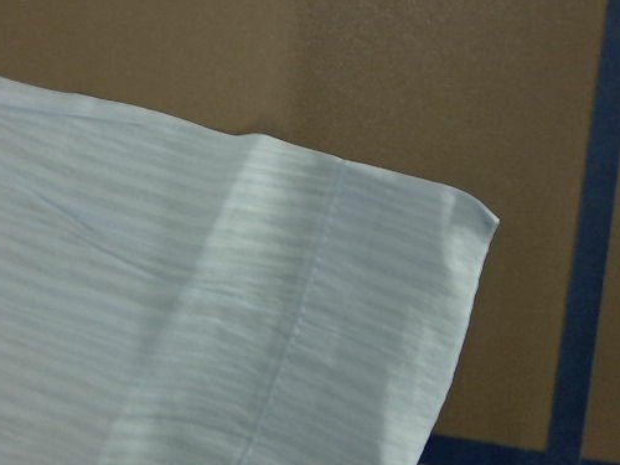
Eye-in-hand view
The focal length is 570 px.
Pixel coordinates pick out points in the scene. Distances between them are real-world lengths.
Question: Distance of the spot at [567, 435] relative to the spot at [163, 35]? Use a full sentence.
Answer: The real-world distance between the spot at [163, 35] and the spot at [567, 435] is approximately 172mm.

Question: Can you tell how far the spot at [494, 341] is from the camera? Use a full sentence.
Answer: The depth at the spot at [494, 341] is 170mm.

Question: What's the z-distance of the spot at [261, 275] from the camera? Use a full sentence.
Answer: The distance from the camera to the spot at [261, 275] is 174mm.

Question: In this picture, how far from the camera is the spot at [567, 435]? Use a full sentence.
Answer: The depth at the spot at [567, 435] is 167mm.

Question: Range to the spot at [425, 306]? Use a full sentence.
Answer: From the viewpoint of this photo, the spot at [425, 306] is 171mm away.

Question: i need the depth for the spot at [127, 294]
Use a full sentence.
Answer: The camera sees the spot at [127, 294] at a depth of 176mm.

